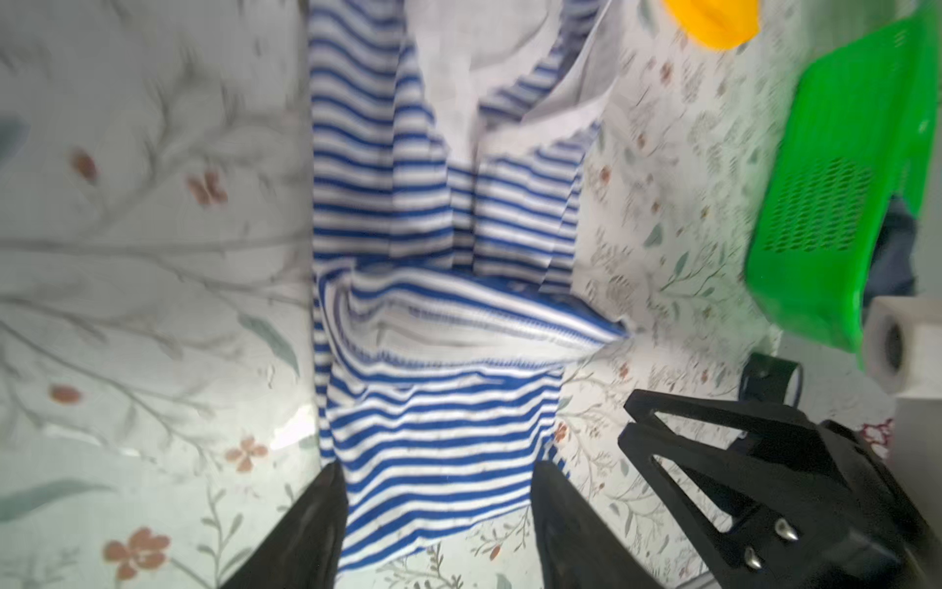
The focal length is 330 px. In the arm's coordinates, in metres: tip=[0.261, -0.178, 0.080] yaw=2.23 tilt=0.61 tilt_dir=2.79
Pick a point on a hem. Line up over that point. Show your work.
Hem: pixel (433, 459)
Spot straight below the gripper: (365, 389)
Offset right in the picture ≈ 0.037 m
Offset up in the picture ≈ -0.049 m
Picture right, in the arm's axes = (cos(yaw), sin(yaw)) = (cos(2.23), sin(2.23)) = (-0.612, 0.790)
Picture up, in the arm's axes = (-sin(yaw), cos(yaw)) = (-0.790, -0.612)
Move = offset right * picture right + offset up * picture up = 0.037 * (-0.612, 0.790) + (-0.049) * (-0.790, -0.612) = (0.016, 0.059) m
Target = tip + move = (0.261, -0.178) + (0.016, 0.059) = (0.277, -0.119) m
Length of the move = sqrt(0.016^2 + 0.059^2) = 0.061 m
Lined up before the move (within 0.02 m)? 0.061 >= 0.02, so no
